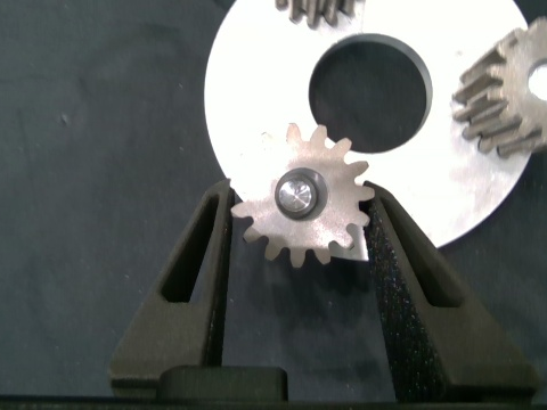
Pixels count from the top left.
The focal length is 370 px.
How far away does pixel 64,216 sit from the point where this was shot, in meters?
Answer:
0.166
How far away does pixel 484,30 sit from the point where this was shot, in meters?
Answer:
0.158
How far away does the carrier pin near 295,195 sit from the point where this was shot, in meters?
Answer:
0.103
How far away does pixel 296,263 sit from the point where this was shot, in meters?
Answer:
0.104
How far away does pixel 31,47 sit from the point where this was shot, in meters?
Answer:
0.170
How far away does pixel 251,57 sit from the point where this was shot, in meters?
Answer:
0.164
